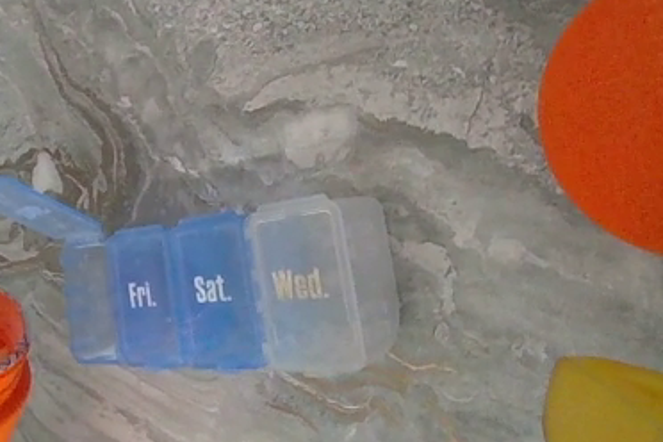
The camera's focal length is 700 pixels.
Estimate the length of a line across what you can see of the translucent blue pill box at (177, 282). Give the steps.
Actual size ≈ 4.0 cm
Edge pixels: (172, 368), (181, 222)
Apparent size = √((181 − 172)² + (368 − 222)²) = 146 px
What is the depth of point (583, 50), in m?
0.125
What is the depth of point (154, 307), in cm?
19.5
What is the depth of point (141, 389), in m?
0.236
